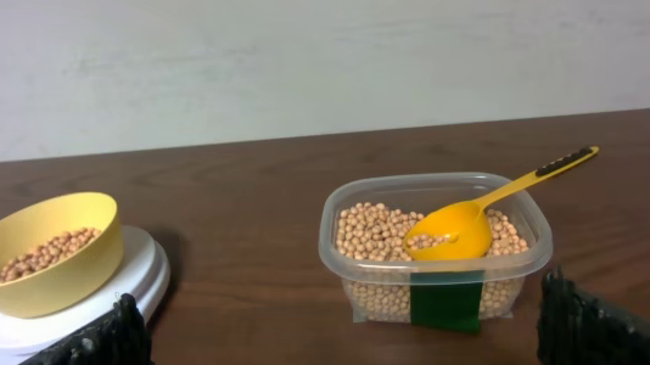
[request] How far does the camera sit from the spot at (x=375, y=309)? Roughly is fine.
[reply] Roughly 289 mm.
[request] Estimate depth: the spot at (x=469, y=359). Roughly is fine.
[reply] Its depth is about 268 mm.
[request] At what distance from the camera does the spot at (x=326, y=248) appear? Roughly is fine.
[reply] Roughly 275 mm from the viewpoint.
